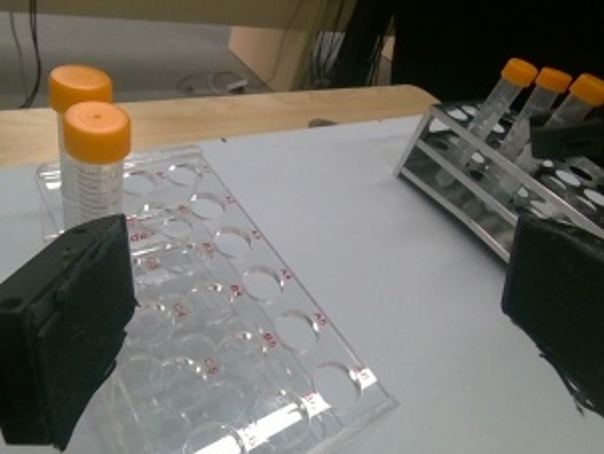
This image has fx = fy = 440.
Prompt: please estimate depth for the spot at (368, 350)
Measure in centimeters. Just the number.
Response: 25.4

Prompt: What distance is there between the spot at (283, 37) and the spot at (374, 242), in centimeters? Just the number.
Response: 169.2

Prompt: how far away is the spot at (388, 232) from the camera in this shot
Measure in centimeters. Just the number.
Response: 34.5

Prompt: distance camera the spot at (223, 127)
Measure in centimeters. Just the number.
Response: 42.3

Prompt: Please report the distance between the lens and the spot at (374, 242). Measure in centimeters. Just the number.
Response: 32.9

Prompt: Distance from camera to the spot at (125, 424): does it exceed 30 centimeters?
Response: No.

